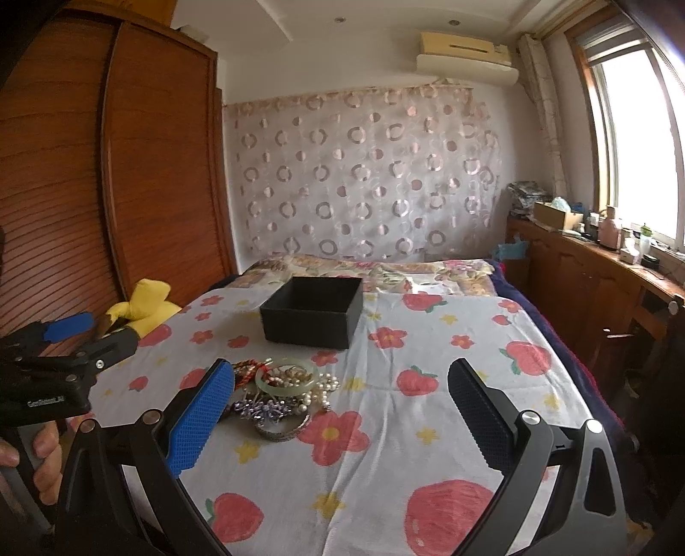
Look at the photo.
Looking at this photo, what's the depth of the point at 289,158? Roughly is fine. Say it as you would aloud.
Two hundred one centimetres
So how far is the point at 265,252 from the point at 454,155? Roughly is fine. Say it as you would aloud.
One hundred eighty-seven centimetres
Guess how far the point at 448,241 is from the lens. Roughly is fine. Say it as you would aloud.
Two hundred seven centimetres
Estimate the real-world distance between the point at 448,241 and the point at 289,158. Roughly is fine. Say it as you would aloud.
One hundred fifty-two centimetres
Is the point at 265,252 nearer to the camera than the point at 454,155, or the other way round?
The point at 454,155
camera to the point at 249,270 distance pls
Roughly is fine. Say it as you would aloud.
One hundred fifty centimetres
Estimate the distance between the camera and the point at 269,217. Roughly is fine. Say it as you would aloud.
Two hundred twenty-four centimetres
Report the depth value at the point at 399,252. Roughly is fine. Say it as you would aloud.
Two hundred twenty centimetres
